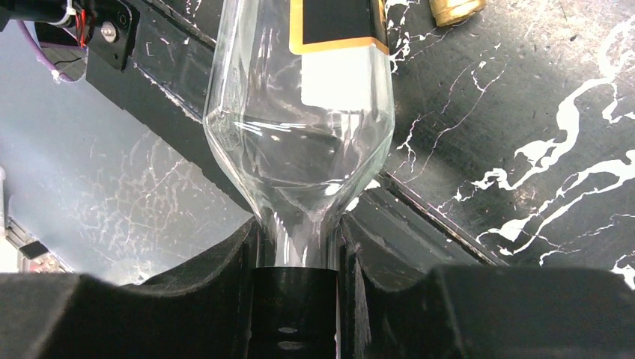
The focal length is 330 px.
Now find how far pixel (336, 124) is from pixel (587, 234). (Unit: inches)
Roughly 8.8 in
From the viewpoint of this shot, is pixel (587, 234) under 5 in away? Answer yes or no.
No
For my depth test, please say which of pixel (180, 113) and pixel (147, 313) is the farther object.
Pixel (180, 113)
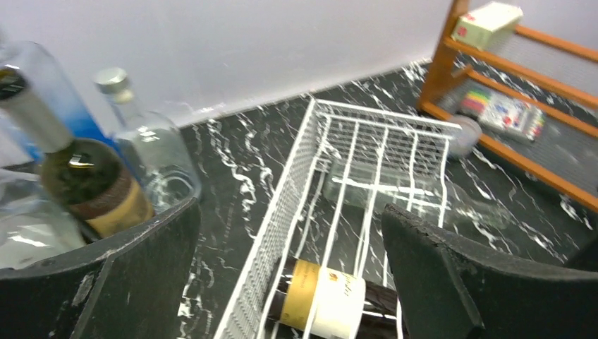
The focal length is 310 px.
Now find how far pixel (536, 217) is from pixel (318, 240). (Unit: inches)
Roughly 13.5 in
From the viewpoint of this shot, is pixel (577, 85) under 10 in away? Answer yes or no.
No
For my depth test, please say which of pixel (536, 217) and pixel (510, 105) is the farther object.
Pixel (510, 105)
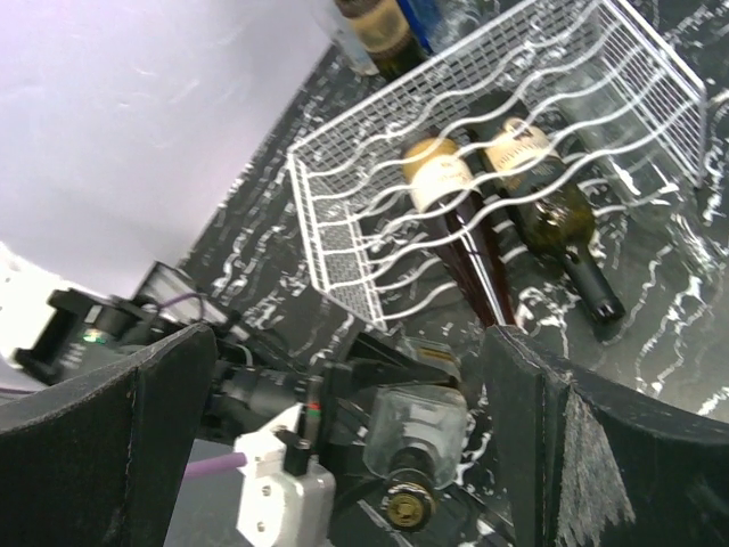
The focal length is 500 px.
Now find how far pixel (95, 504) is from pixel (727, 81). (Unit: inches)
Roughly 25.9 in
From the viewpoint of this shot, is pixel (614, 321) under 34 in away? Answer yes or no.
Yes
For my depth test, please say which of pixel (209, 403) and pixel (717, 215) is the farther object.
Pixel (717, 215)
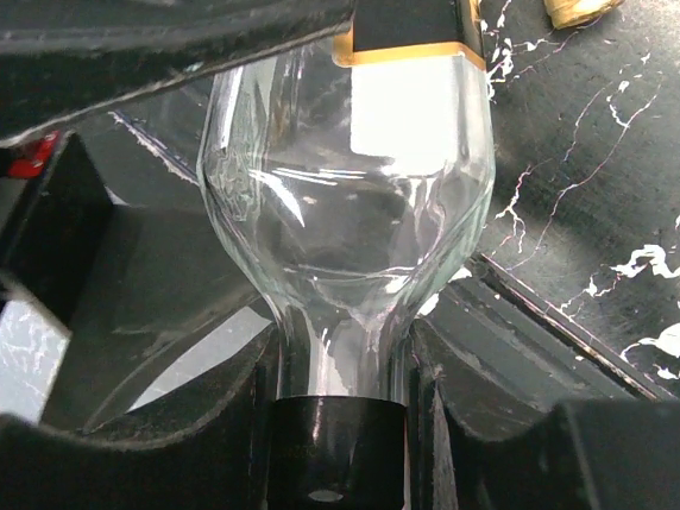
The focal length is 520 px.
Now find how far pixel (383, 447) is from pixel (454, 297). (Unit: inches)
Roughly 7.7 in
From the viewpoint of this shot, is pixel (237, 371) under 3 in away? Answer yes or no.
No
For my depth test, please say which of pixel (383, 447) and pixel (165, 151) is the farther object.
Pixel (165, 151)
